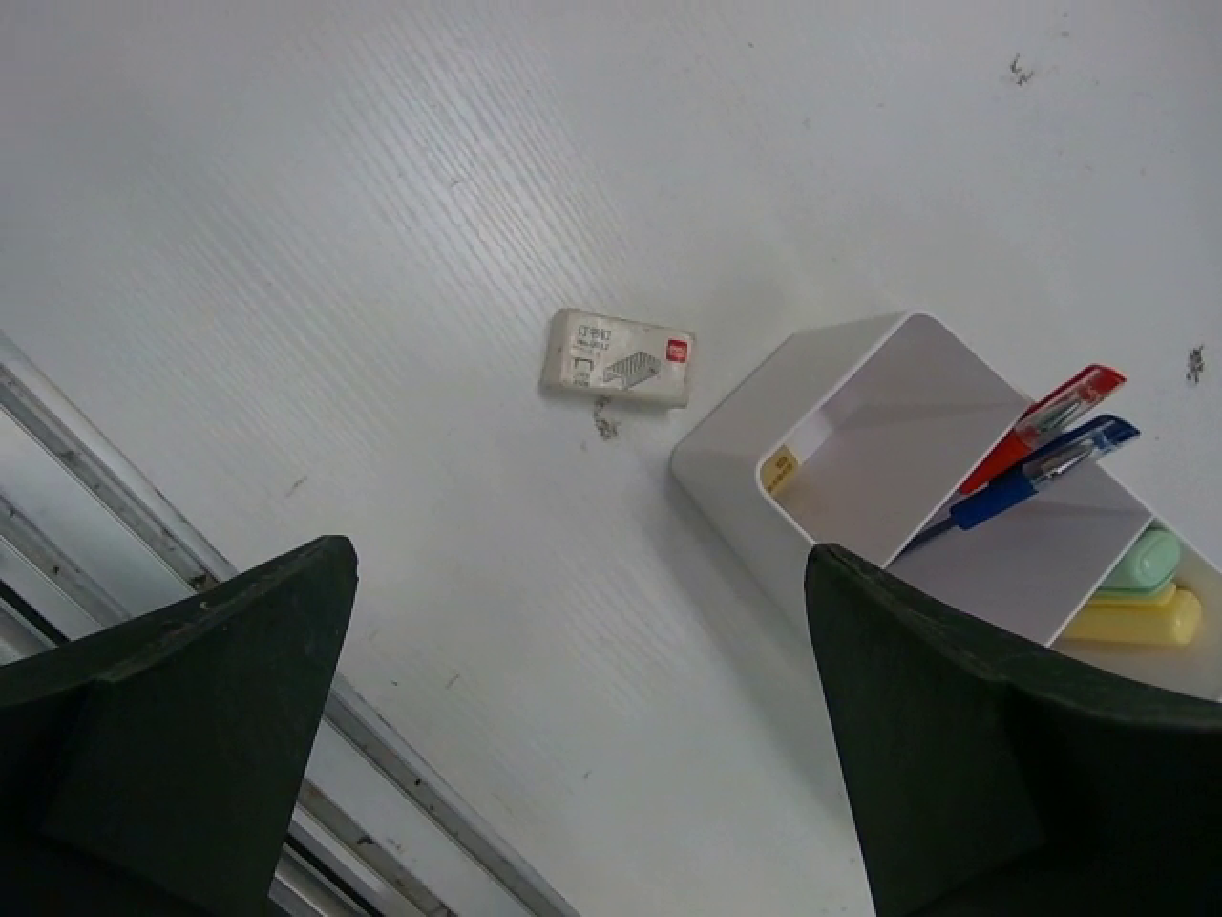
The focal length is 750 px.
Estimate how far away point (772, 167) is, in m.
0.32
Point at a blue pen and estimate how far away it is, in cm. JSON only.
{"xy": [1100, 434], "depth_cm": 23.8}
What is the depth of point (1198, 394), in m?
0.42
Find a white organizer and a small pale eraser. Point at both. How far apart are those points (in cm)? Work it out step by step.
White organizer: pixel (884, 405), depth ≈ 31.3 cm
Small pale eraser: pixel (600, 354), depth ≈ 27.9 cm
Difference across the image ≈ 12.1 cm
Depth difference = 31.3 - 27.9 = 3.4 cm
Distance = √(difference across the image² + depth difference²) = √(12.1² + 3.4²) = 12.6 cm
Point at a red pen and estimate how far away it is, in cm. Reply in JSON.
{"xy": [1066, 402], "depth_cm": 23.8}
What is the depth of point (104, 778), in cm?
7.6
